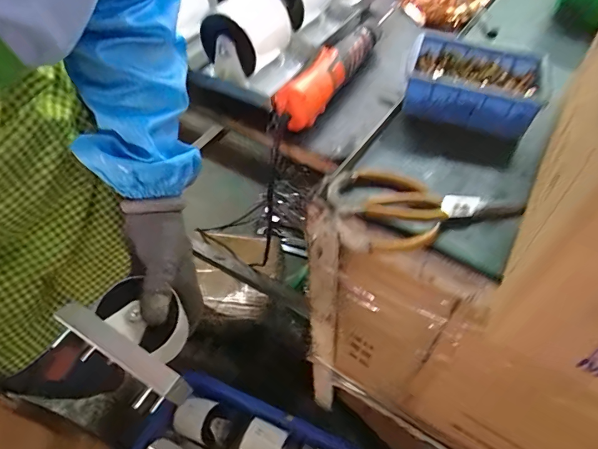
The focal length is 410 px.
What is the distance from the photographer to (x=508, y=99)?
38.6 cm

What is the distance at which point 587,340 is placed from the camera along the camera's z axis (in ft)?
0.747

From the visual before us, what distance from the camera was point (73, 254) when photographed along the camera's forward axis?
1.924 feet

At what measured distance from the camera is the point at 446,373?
1.439 ft

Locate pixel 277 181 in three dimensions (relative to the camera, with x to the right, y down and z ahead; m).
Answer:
(-0.072, -0.143, 1.378)

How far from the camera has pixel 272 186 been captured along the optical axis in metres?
1.381

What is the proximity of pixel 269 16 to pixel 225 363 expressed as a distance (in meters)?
0.893

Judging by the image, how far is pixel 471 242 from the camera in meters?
0.343

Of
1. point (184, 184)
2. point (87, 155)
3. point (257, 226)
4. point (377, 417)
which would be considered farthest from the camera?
point (257, 226)

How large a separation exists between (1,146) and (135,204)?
14.3 cm

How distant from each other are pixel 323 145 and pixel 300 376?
77.6 centimetres

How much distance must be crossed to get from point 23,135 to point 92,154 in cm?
10.6

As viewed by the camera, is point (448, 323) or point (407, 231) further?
point (448, 323)

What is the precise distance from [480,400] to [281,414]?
46.4cm

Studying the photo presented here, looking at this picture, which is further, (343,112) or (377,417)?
(377,417)

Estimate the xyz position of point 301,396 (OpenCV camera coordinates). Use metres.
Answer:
(0.007, 0.445, 1.059)

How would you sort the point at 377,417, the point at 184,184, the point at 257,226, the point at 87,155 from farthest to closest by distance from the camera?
1. the point at 257,226
2. the point at 377,417
3. the point at 184,184
4. the point at 87,155

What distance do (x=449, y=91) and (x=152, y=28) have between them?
292 millimetres

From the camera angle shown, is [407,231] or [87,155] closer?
[407,231]

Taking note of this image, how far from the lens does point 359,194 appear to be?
0.371m

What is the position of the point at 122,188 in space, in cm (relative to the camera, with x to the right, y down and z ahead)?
(-17.3, -3.5, 40.3)

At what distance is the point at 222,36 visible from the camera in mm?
442

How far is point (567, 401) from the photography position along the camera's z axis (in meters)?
0.354
